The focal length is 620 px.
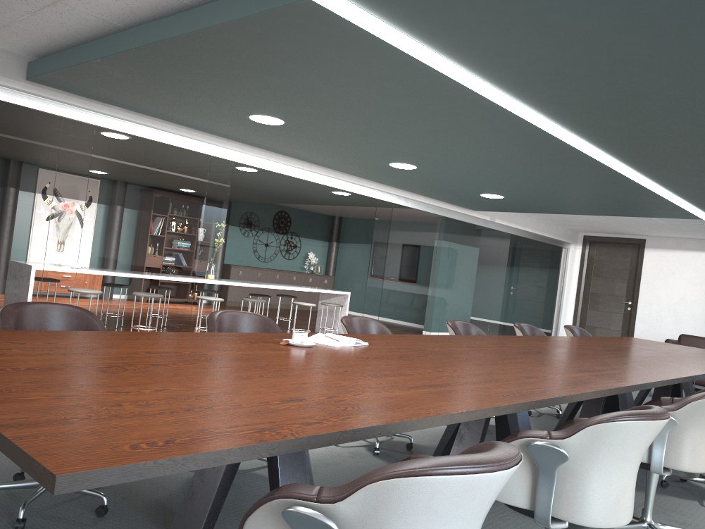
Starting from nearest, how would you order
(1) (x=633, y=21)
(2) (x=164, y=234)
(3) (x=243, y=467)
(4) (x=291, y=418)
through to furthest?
1. (4) (x=291, y=418)
2. (1) (x=633, y=21)
3. (3) (x=243, y=467)
4. (2) (x=164, y=234)

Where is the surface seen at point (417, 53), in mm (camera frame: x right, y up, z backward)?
(282, 905, -2686)

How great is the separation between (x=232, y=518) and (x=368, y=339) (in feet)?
3.69

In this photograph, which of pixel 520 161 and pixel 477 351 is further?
pixel 520 161

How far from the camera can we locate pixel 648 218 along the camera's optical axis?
814 centimetres

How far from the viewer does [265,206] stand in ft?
43.8

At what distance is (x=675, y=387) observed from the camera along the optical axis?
226 inches

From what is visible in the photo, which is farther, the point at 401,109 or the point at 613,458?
the point at 401,109

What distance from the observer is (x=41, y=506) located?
2.42 m

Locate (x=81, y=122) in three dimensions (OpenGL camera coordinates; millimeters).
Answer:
(-1983, 1035, -4568)

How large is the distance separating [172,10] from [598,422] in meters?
2.61

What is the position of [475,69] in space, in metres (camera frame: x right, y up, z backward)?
(0.56, 0.88, -2.83)

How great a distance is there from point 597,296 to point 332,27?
9.34 m

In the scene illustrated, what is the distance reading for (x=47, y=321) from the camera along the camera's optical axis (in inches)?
102

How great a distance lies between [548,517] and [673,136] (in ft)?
8.29

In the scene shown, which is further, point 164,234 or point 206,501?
point 164,234

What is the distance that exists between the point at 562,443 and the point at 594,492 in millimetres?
169

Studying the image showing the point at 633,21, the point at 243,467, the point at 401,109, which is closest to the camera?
the point at 633,21

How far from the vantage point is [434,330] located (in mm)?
8143

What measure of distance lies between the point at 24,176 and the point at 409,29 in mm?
3122

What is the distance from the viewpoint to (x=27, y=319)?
2.52m

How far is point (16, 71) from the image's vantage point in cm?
414

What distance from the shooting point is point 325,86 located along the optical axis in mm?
3419
